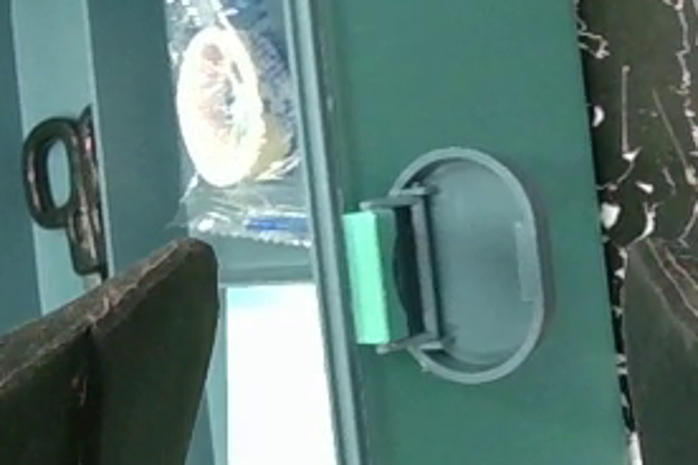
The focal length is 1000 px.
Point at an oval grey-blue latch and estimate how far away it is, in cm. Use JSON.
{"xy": [446, 256], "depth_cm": 21.5}
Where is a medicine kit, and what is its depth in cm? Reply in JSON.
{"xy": [259, 34], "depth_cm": 22.8}
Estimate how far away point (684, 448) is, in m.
0.112
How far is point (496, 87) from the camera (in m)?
0.261
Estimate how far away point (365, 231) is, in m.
0.200
